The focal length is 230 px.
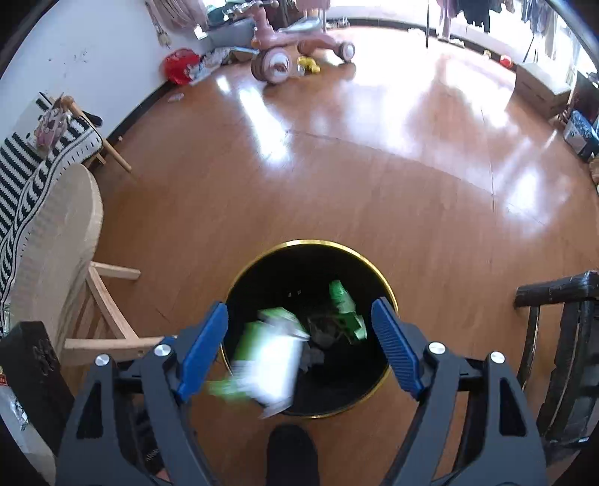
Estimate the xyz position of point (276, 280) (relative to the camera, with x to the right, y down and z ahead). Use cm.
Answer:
(-4.3, 6.3, 40.7)

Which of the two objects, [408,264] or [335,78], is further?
[335,78]

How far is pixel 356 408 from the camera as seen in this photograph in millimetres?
423

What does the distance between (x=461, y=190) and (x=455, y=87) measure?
87.9 cm

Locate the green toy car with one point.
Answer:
(344,310)

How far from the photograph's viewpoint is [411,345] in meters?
0.077

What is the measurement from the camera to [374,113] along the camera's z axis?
2.665ft

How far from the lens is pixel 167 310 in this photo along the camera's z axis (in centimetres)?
60.5

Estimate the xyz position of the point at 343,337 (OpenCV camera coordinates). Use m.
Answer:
(0.089, 0.189, 0.436)

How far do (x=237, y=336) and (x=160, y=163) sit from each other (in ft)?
3.339

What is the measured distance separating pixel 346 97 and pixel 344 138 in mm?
334

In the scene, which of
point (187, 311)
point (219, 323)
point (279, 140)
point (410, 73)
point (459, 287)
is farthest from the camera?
point (410, 73)

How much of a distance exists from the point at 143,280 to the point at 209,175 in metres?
0.466

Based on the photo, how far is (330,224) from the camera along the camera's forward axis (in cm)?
62.8

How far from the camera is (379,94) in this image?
874mm

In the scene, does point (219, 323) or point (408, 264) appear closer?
point (219, 323)

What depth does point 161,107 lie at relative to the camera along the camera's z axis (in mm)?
1345

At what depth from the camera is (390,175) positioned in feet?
2.185
